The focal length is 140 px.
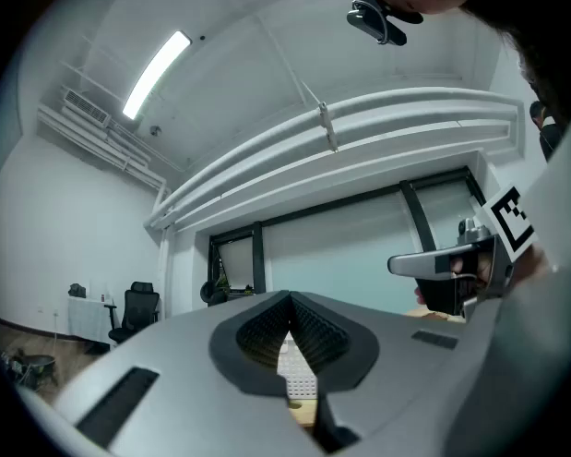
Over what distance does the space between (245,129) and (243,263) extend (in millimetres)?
2012

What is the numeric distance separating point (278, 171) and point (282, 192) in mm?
209

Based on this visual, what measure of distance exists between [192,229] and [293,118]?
2.004 meters

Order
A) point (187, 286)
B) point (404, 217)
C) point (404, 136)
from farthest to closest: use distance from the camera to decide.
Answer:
1. point (187, 286)
2. point (404, 217)
3. point (404, 136)

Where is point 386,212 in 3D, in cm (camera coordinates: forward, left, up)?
(117.1, -97.7, 15.2)

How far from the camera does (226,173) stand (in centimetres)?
130.2

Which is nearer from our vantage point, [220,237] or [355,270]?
[355,270]

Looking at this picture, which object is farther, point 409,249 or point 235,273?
point 235,273

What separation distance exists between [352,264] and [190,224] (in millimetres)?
2331

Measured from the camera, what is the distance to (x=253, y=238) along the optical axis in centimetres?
165.4

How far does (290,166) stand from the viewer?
3.977 feet

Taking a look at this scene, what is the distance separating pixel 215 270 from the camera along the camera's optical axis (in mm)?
1939

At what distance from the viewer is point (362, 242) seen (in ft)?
3.965

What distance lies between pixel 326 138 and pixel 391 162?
610 millimetres

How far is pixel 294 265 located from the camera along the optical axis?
1.448 m

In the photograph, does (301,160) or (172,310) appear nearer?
(301,160)

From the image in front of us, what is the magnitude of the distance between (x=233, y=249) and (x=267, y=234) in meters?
0.618

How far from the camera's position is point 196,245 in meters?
1.801

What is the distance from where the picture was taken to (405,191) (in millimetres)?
1038

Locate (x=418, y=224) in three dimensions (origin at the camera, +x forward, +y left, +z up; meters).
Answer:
(0.930, -1.153, 0.030)

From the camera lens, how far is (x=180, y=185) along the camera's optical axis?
2.293 metres

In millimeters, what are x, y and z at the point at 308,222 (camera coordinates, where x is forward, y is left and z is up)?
(1511, -253, 71)

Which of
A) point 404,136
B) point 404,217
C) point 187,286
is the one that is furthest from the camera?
point 187,286
